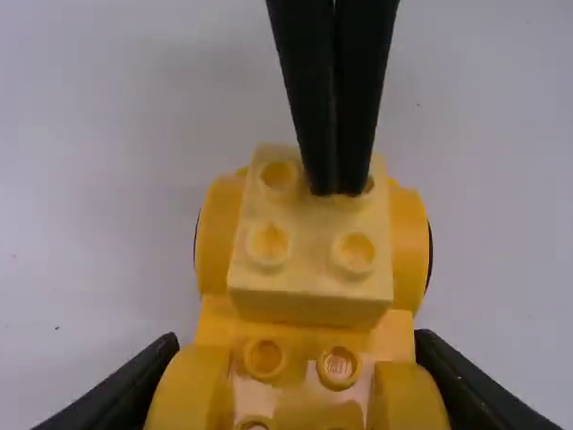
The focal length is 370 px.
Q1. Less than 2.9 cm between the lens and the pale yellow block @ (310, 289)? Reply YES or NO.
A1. NO

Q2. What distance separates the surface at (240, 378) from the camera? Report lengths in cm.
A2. 7.7

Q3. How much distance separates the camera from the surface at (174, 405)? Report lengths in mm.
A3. 65

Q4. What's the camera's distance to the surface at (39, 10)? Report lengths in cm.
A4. 19.0

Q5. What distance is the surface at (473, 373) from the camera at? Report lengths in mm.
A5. 66

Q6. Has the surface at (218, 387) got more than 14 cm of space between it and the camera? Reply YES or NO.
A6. NO

